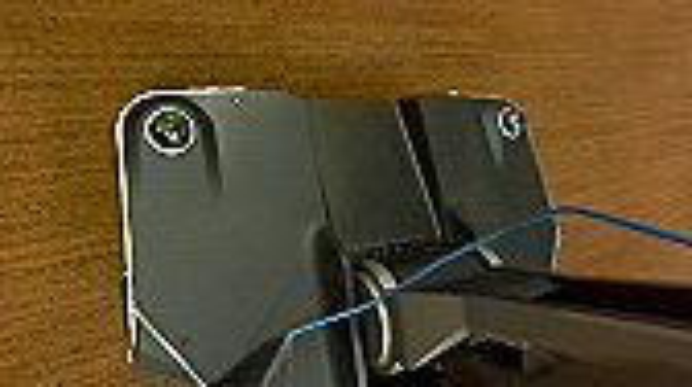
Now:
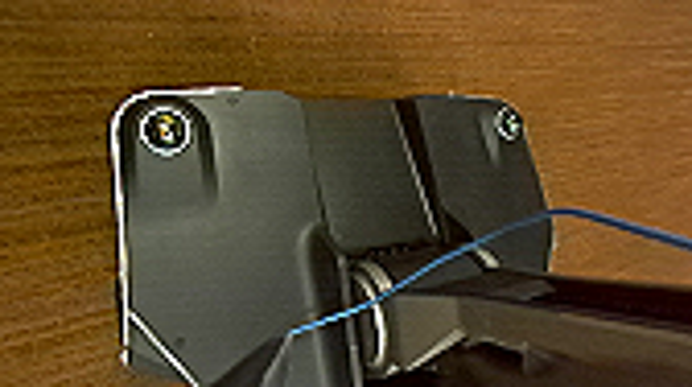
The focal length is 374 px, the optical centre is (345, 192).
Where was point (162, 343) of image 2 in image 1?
[170, 343]
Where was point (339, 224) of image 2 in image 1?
[343, 224]
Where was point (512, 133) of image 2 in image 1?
[516, 133]
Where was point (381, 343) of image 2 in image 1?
[385, 343]
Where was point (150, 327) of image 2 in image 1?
[157, 327]
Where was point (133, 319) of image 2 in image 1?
[138, 319]
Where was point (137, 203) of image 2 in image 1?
[142, 203]
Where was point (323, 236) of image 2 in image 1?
[327, 236]
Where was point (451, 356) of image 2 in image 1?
[454, 355]
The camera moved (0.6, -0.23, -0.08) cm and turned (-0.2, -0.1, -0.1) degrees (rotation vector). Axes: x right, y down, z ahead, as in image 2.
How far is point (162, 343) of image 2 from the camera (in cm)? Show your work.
In image 1: (170, 343)
Lens distortion: small
Corrected for the turn = (170, 343) rotated by (0.2, 0.1, 0.1) degrees = (171, 341)
Parallax in x = 171 - 162 = 9 px, too small to triangulate
Depth ~ 38.2 cm
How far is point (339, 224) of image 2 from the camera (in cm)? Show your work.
In image 1: (343, 224)
Lens distortion: small
Corrected for the turn = (343, 224) rotated by (0.2, 0.1, 0.1) degrees = (344, 223)
Parallax in x = 344 - 339 = 5 px, too small to triangulate
Depth ~ 51.4 cm
